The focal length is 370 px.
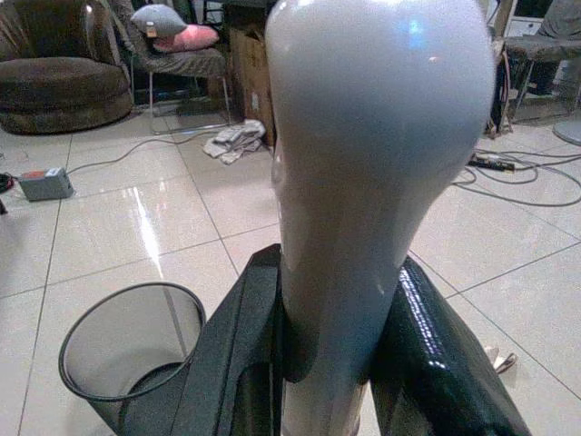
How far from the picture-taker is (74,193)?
149.3 cm

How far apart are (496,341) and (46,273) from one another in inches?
49.21

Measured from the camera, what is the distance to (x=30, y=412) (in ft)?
2.535

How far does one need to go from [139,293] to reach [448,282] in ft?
2.630

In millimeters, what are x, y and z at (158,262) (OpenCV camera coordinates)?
(-413, 133, 1142)

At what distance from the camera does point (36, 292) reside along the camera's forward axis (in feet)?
3.424

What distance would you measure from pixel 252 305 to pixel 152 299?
0.728 metres

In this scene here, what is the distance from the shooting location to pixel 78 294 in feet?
3.395

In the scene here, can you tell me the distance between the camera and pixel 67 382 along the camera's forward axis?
1.738 feet

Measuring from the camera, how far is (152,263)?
1139 mm

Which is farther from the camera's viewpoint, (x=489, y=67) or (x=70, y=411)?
(x=70, y=411)

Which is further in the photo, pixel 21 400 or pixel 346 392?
pixel 21 400

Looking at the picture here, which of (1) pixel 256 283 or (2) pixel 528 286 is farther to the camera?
(2) pixel 528 286

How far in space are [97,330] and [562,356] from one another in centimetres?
99.4

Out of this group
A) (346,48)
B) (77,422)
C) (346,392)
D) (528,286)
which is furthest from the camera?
(528,286)

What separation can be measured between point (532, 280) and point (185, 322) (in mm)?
930

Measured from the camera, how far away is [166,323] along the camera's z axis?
771mm

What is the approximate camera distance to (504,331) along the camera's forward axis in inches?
35.57

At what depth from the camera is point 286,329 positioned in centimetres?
6.8

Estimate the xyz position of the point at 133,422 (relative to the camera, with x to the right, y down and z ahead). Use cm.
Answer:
(-25.2, 32.2, 58.8)

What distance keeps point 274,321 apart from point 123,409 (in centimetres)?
61.4

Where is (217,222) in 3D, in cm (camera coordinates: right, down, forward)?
(-26.6, 0.8, 131.4)

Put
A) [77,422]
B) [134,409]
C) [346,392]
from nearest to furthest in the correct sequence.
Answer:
[346,392]
[134,409]
[77,422]
